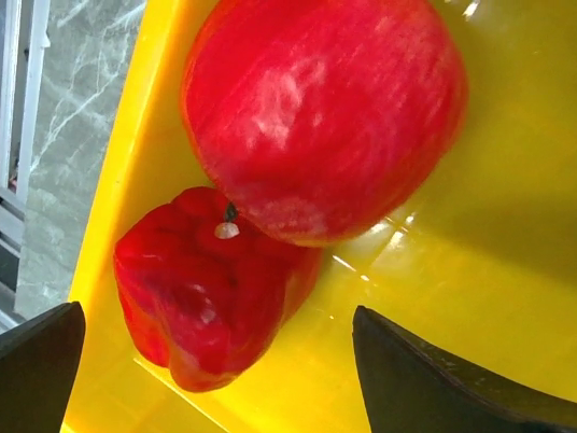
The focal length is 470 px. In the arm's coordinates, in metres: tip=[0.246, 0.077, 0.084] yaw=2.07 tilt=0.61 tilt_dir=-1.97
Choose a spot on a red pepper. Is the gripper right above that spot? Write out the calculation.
Red pepper: at (213, 285)
Going straight down, the gripper lands at: (224, 308)
Error right in the image ≈ -0.005 m
Error up in the image ≈ 0.007 m
Image right, in the arm's axes = (cos(yaw), sin(yaw)) = (cos(2.07), sin(2.07)) = (-0.479, 0.878)
Image up, in the arm's axes = (-sin(yaw), cos(yaw)) = (-0.878, -0.479)
Move = error right × image right + error up × image up = -0.005 × (-0.479, 0.878) + 0.007 × (-0.878, -0.479) = (-0.004, -0.008) m
Goal = tip + move = (0.246, 0.077) + (-0.004, -0.008) = (0.242, 0.069) m
Length of the move = √((-0.004)² + (-0.008)²) = 0.009 m
Lined up (within 0.02 m)? 0.009 < 0.02, so yes
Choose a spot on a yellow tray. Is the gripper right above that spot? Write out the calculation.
Yellow tray: at (528, 266)
Going straight down, the gripper lands at: (224, 308)
Error right in the image ≈ 0.094 m
Error up in the image ≈ 0.007 m
Image right, in the arm's axes = (cos(yaw), sin(yaw)) = (cos(2.07), sin(2.07)) = (-0.479, 0.878)
Image up, in the arm's axes = (-sin(yaw), cos(yaw)) = (-0.878, -0.479)
Move = error right × image right + error up × image up = 0.094 × (-0.479, 0.878) + 0.007 × (-0.878, -0.479) = (-0.051, 0.079) m
Goal = tip + move = (0.246, 0.077) + (-0.051, 0.079) = (0.195, 0.156) m
Length of the move = √((-0.051)² + 0.079²) = 0.094 m
Lined up (within 0.02 m)? 0.094 ≥ 0.02, so no
